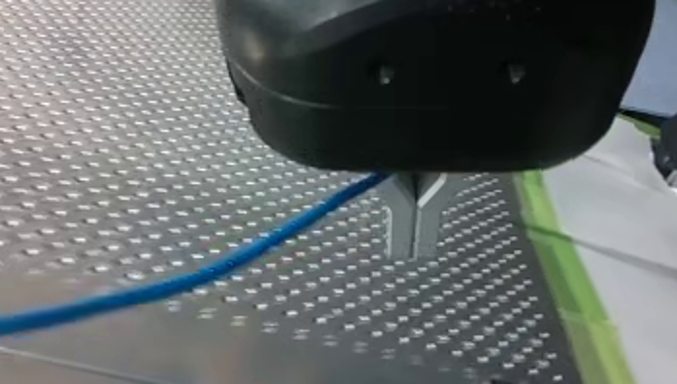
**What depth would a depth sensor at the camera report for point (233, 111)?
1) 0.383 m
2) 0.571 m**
2) 0.571 m

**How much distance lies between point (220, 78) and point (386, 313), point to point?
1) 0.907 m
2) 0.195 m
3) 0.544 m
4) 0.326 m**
4) 0.326 m

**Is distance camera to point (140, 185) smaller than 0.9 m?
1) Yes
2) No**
1) Yes

